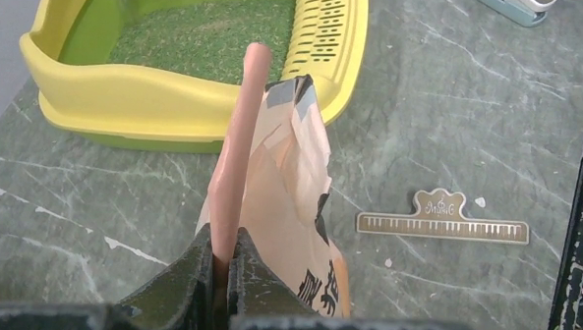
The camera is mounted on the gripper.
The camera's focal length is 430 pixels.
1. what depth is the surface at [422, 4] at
55.8 cm
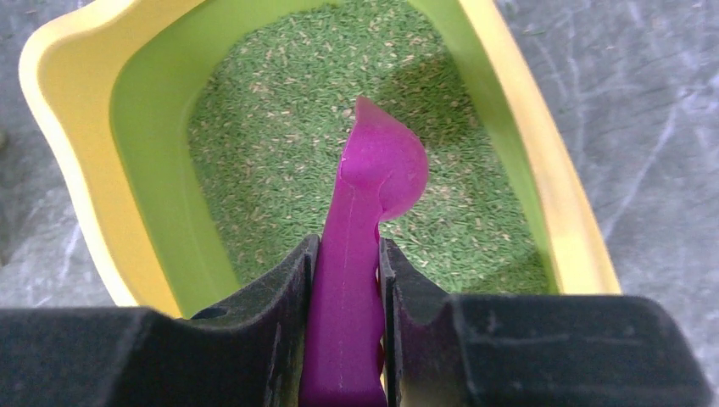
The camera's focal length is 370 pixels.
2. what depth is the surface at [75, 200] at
19.8 cm
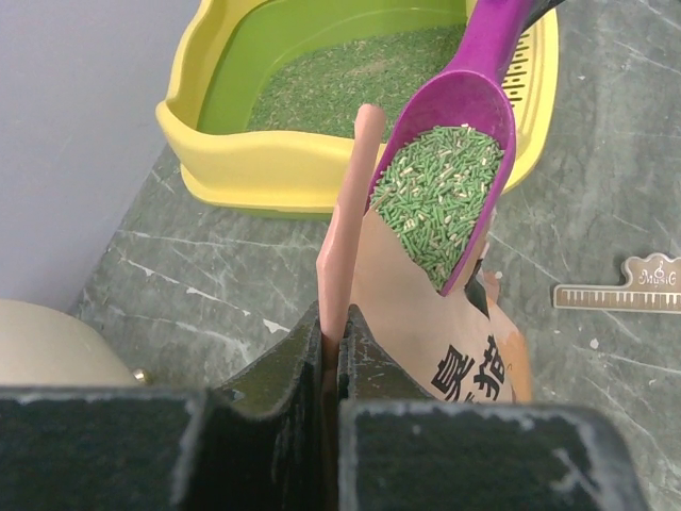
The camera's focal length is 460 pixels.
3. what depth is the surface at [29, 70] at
48.9 cm
